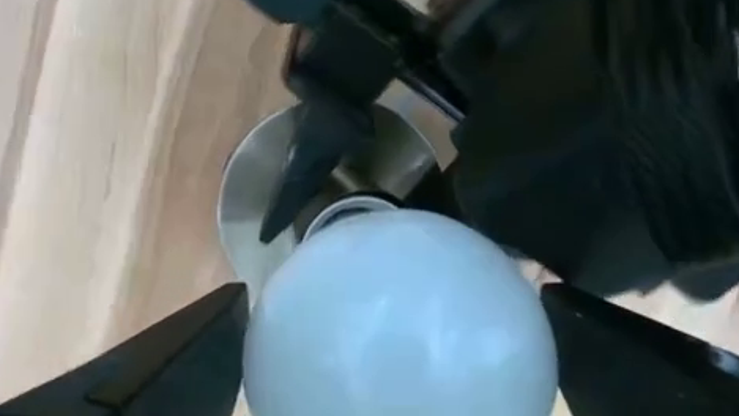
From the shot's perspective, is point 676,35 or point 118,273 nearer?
point 676,35

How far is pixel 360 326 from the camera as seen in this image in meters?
0.080

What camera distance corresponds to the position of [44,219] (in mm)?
201

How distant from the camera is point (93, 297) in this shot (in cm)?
20.6

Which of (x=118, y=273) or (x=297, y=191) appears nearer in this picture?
(x=297, y=191)

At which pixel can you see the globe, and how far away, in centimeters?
(393, 344), 7.8 centimeters

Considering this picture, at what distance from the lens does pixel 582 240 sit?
0.105 metres

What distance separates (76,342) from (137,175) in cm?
7.5

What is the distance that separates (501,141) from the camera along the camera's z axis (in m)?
0.107

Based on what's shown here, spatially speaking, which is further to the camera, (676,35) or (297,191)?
(297,191)

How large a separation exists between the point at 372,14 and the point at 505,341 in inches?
3.42

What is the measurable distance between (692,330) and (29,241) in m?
0.318

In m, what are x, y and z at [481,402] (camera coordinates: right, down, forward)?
(0.017, 0.030, 0.079)

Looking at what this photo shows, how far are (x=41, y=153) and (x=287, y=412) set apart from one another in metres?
0.178

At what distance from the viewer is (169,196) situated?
0.700ft

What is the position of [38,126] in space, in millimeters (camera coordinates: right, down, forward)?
(-133, -33, 200)

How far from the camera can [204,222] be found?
0.217m

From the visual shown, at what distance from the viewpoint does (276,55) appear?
0.212m
